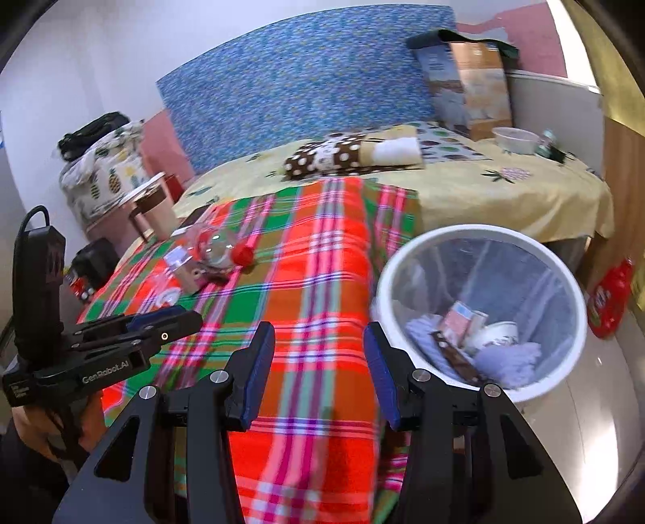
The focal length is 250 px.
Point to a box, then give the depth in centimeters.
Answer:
(468,85), 70.3 centimeters

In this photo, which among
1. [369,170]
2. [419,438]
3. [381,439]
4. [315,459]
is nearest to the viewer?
[419,438]

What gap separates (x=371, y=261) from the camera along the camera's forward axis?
1.055 ft

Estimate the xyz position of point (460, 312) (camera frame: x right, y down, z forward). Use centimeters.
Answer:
(19.9, 6.2, 29.5)

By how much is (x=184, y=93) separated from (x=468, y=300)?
179.2 cm

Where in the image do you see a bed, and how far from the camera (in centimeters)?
(484, 190), 50.0 centimeters

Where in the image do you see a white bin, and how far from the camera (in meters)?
(480,315), 0.274 meters

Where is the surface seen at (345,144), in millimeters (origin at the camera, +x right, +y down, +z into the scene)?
(99, -403, 742)

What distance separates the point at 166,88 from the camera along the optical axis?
1102 mm

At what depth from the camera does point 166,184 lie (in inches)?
50.12

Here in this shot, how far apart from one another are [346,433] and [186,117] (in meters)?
1.784

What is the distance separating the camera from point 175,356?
0.780ft

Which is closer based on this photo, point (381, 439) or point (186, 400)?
point (186, 400)

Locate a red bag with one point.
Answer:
[609,298]

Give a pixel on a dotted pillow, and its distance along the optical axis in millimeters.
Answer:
[335, 157], 751 millimeters

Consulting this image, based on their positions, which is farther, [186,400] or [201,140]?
[201,140]

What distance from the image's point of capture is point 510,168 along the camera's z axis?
1.853 feet

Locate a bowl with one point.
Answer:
[516,139]

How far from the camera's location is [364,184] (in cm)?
54.1

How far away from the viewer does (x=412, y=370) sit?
0.268 ft

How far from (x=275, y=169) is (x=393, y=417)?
1132mm

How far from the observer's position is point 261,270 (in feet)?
1.051

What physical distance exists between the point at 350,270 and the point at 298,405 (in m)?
0.157
